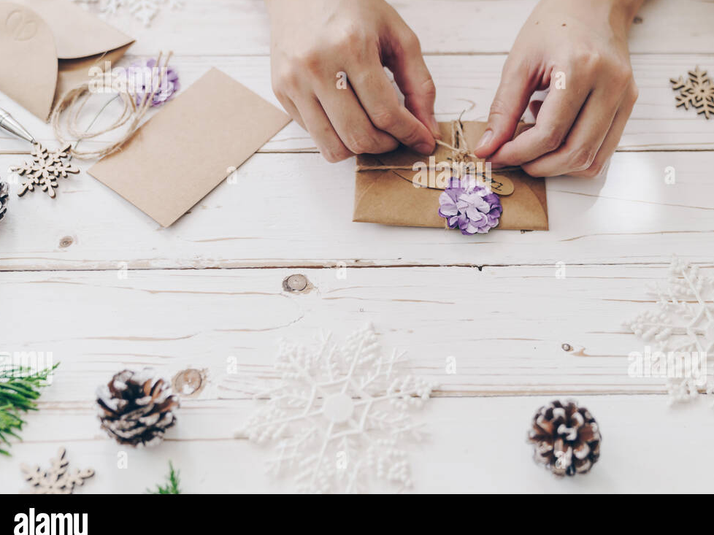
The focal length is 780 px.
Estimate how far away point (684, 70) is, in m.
0.532
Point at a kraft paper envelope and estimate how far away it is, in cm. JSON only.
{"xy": [190, 146], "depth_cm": 48.7}
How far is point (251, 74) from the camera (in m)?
0.517
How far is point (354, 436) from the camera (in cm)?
42.2
